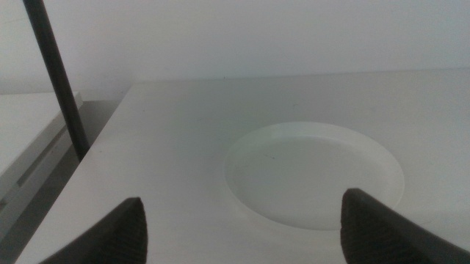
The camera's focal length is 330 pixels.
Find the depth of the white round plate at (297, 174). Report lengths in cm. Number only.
37.8
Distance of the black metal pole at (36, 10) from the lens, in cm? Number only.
35.4
